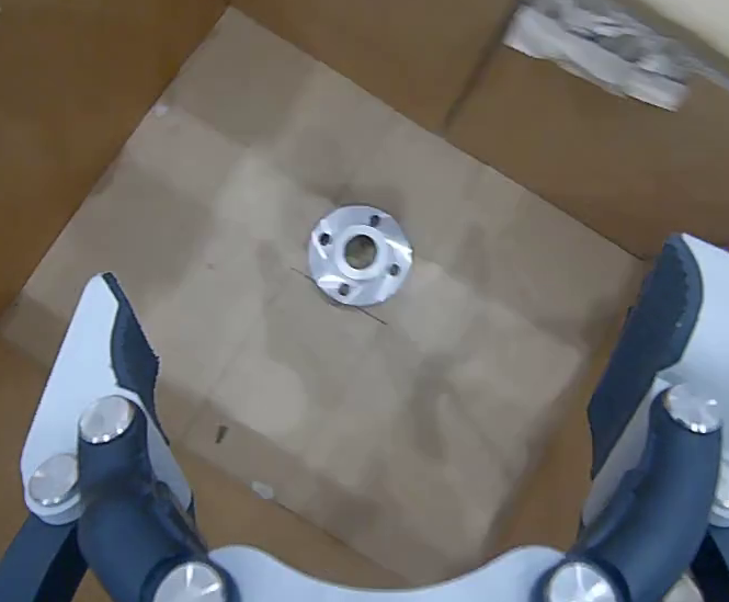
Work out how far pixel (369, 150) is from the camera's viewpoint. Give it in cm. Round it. 31 centimeters.
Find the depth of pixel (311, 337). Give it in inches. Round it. 12 inches.
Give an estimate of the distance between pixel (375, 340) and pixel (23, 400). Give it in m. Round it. 0.16 meters.
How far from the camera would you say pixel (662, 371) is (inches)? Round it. 3 inches.
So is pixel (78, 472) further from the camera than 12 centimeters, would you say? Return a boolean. False
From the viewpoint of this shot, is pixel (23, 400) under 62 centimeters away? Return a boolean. True
